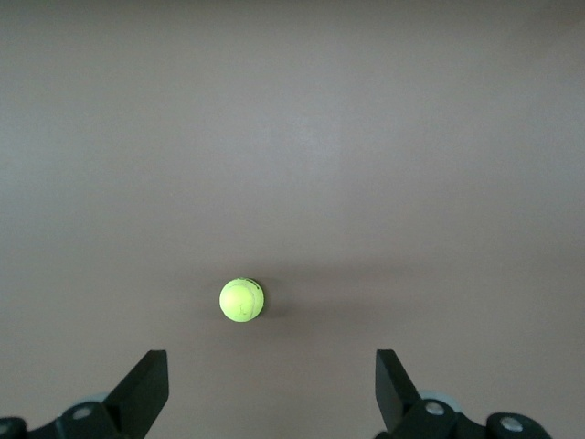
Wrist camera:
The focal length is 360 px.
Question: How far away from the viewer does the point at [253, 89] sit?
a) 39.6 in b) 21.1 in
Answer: b

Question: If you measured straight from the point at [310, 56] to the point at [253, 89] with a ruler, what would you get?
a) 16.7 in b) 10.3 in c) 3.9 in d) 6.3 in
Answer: c

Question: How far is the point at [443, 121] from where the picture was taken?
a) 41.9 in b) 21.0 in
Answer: b

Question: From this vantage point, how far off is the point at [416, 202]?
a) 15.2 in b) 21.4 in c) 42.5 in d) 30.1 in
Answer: b

